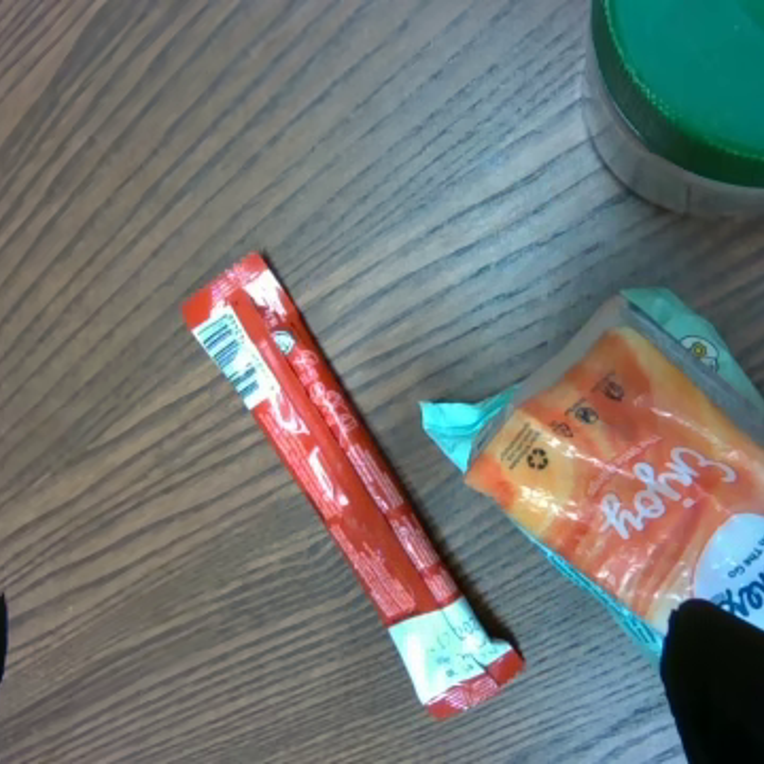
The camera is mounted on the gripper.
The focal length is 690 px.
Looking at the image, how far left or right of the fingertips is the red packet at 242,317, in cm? Just about 3.1 cm left.
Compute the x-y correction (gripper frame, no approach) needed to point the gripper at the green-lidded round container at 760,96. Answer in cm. The gripper should go 6.5 cm right and 6.7 cm up.
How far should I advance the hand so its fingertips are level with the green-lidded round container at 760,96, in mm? Still 43 mm.
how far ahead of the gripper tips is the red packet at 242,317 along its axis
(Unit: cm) It's 13.6 cm.
